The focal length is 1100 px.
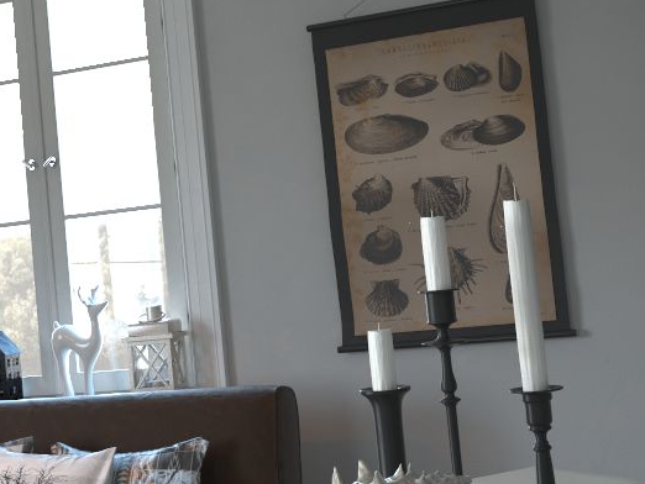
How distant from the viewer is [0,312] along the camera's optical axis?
4246mm

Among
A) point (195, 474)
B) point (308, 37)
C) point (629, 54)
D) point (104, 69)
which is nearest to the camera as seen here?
point (195, 474)

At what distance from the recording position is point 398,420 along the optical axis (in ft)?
4.24

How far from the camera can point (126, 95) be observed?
13.4 feet

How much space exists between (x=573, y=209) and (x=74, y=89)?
6.28 ft

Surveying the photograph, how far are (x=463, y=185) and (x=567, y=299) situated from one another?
0.49 m

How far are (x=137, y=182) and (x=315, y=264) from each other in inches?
30.6

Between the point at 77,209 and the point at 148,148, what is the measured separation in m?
0.38

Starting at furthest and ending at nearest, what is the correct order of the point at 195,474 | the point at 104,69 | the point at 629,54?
the point at 104,69, the point at 629,54, the point at 195,474

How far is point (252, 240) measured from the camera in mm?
3887

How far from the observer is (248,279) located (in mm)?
3889

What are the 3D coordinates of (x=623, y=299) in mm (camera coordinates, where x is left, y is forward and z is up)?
(-949, 3515, -181)

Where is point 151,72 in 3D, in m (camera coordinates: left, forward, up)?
(0.64, 4.05, 0.63)

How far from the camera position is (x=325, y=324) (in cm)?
380

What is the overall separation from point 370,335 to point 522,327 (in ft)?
0.59

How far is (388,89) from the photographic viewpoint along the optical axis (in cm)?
370

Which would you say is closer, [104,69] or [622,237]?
[622,237]

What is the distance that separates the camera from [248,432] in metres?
3.22

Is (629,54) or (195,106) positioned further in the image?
(195,106)

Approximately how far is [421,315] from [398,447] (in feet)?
7.87

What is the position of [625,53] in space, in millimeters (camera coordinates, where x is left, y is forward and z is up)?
(-961, 3515, 598)

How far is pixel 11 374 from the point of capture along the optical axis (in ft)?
13.4

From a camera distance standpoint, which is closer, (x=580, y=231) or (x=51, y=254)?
(x=580, y=231)
